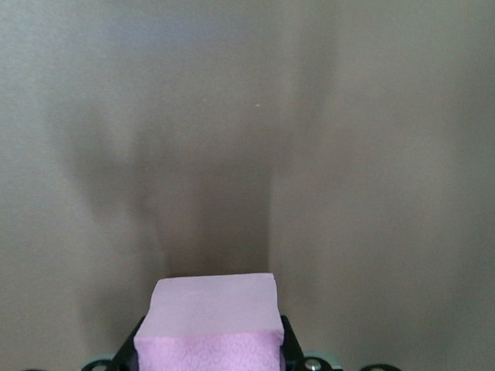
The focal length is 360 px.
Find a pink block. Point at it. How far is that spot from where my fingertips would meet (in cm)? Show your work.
Where the fingertips would meet: at (215, 329), depth ≈ 16.4 cm
Pink block: at (209, 339), depth ≈ 12.7 cm
Ahead = object depth - fingertip depth = 12.7 - 16.4 = -3.7 cm
Right of the fingertips ≈ 0.0 cm
Down from the fingertips ≈ -1.0 cm
Straight-line distance = √(ahead² + right² + down²) = √((-3.7)² + 0.0² + (-1.0)²) = 3.8 cm
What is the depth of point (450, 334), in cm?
30.5
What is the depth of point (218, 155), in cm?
19.3
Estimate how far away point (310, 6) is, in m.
0.189
